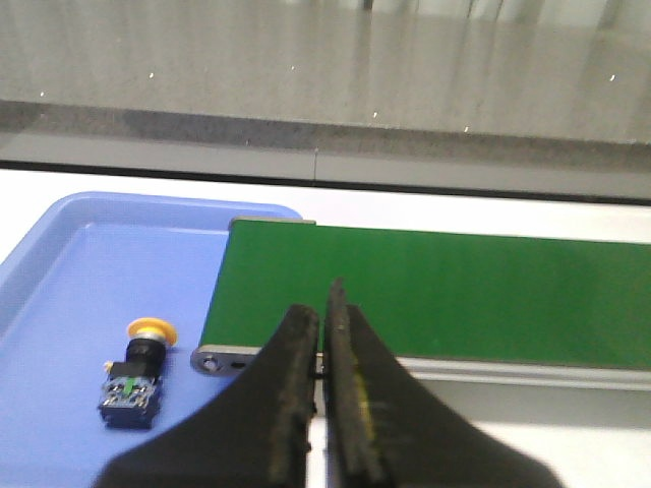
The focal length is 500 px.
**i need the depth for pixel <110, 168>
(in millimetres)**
629 mm

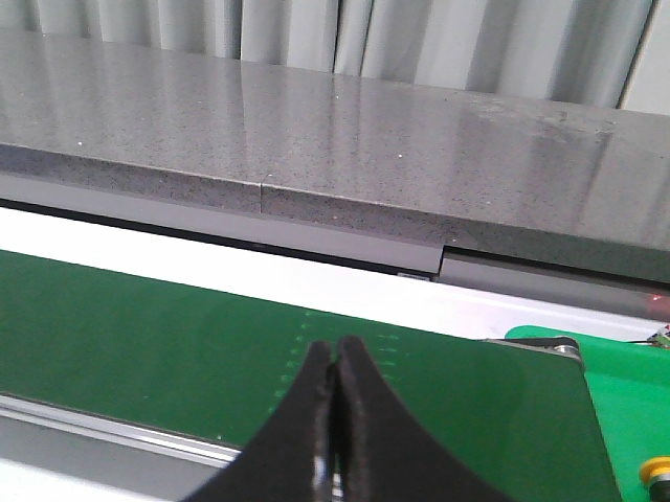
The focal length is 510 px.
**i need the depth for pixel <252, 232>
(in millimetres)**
640 mm

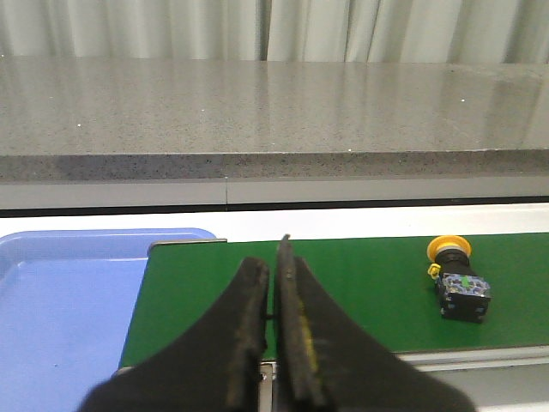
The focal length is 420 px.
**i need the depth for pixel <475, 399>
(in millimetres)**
359 mm

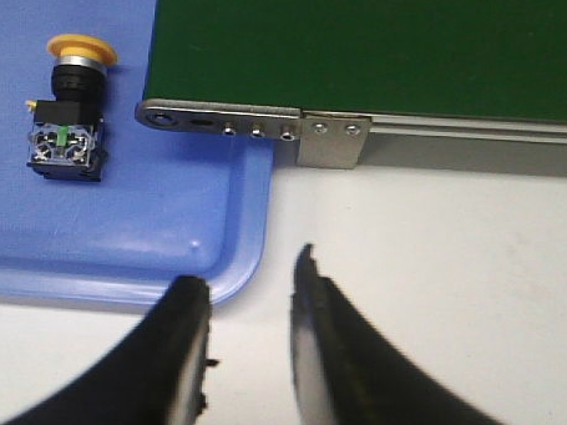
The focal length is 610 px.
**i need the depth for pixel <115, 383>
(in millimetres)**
78 mm

